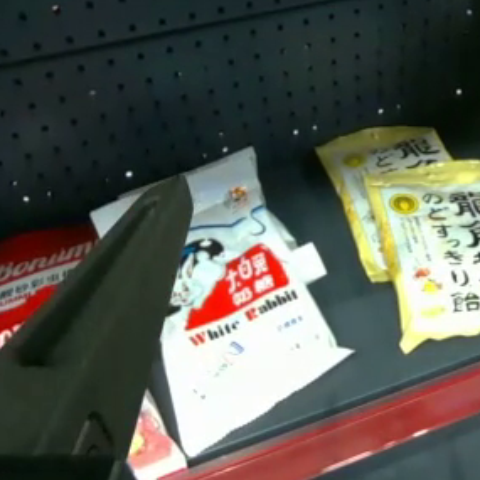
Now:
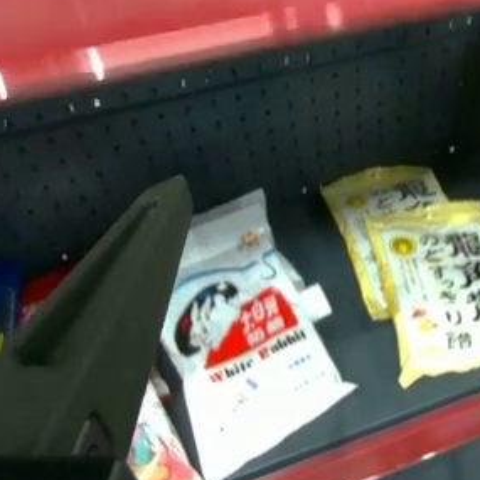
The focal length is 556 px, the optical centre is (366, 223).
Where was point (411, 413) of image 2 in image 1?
[413, 380]
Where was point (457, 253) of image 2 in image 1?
[462, 212]
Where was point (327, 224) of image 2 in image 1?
[322, 184]
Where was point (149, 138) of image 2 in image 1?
[127, 83]
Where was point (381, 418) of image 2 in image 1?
[380, 386]
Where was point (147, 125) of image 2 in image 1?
[125, 68]
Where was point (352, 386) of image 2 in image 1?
[348, 351]
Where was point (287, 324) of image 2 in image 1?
[277, 283]
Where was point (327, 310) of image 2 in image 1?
[322, 271]
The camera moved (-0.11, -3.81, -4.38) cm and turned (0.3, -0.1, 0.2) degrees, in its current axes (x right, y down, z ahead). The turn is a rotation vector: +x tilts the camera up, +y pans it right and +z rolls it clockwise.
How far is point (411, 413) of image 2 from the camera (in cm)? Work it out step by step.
Same point in image 1: (413, 380)
Lens distortion: small
With the camera's turn undone = (413, 380) rotated by (-0.3, 0.1, -0.2) degrees = (415, 383)
Parallax in y = 383 - 413 = -30 px
Pixels from centre = 383 - 223 = 160 px
Depth = (focal length × move down - pixels from centre × move ahead) / parallax = (556 × (-3.81) - 160 × (-4.38)) / (-30) = (-2118.36 - (-700.8)) / (-30) = -1417.56 / (-30) = 47.3 cm
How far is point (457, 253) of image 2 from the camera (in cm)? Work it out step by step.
Same point in image 1: (462, 212)
Lens distortion: small
With the camera's turn undone = (462, 212) rotated by (-0.3, 0.1, -0.2) degrees = (463, 215)
Parallax in y = 215 - 253 = -38 px
Pixels from centre = 215 - 223 = -8 px
Depth = (focal length × move down - pixels from centre × move ahead) / parallax = (556 × (-3.81) - (-8) × (-4.38)) / (-38) = (-2118.36 - 35.04) / (-38) = -2153.4 / (-38) = 56.7 cm
